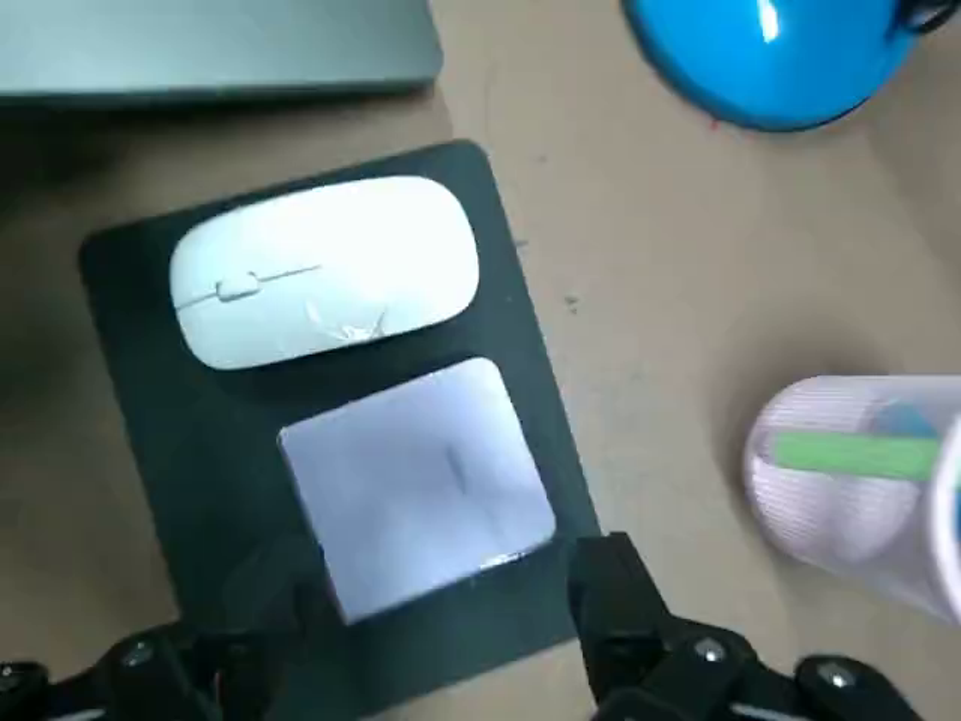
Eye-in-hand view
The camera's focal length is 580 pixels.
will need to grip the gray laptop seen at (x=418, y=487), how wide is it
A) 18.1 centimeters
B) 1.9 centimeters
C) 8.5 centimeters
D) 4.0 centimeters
C) 8.5 centimeters
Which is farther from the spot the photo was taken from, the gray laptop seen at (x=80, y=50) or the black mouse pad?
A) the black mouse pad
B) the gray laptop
A) the black mouse pad
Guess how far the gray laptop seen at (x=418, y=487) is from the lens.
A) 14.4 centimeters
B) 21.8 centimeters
B) 21.8 centimeters
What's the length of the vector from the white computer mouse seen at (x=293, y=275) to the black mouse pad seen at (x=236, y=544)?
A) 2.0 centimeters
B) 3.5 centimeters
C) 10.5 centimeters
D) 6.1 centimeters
C) 10.5 centimeters
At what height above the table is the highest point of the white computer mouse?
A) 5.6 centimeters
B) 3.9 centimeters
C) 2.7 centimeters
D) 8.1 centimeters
C) 2.7 centimeters
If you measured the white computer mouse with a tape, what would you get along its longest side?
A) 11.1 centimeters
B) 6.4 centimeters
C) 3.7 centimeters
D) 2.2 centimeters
A) 11.1 centimeters
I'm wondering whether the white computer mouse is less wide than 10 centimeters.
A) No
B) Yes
B) Yes
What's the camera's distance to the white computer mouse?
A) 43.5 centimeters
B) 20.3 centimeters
B) 20.3 centimeters
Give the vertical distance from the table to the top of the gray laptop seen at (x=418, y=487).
1.5 centimeters
